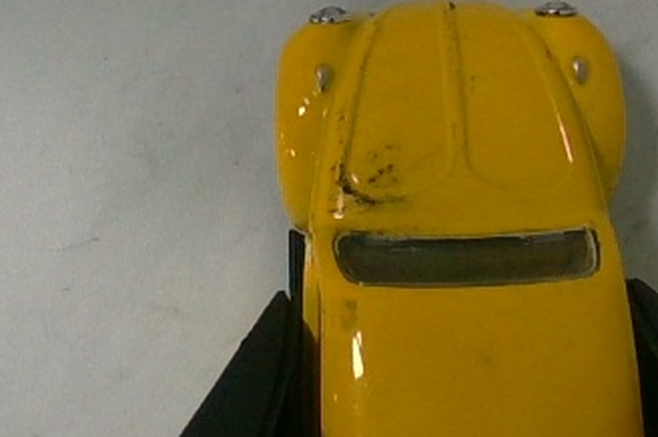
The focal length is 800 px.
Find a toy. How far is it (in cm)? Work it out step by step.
Pixel: (456, 243)
Endpoints: (304, 311), (625, 298)
Apparent size = √((625 - 304)² + (311 - 298)²) = 321 px
Physical size ≈ 3.5 cm
Distance from the camera = focal length · physical size / apparent size = 800 · 3.5 / 321 = 8.7 cm
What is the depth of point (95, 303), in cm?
11.1
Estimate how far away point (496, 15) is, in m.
0.102
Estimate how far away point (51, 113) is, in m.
0.120
